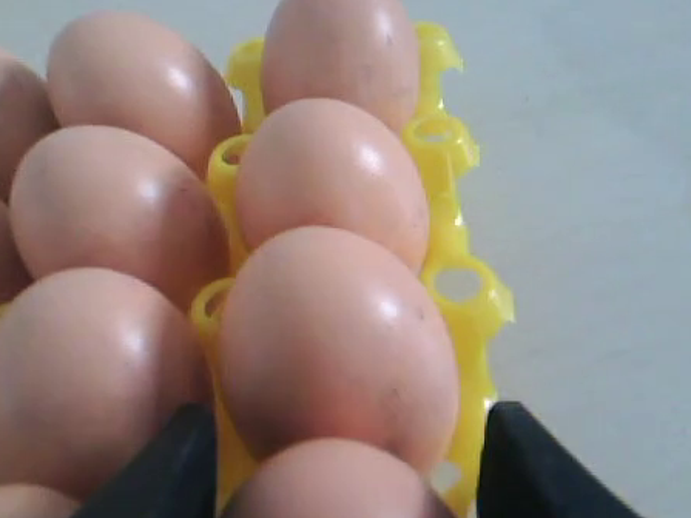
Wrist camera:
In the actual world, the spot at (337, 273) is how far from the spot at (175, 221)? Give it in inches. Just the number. 2
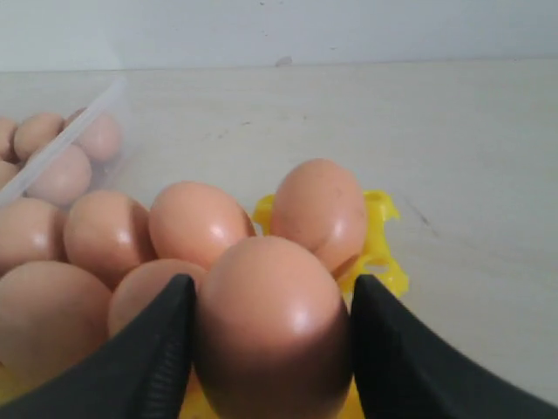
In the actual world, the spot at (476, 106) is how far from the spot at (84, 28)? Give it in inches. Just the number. 19
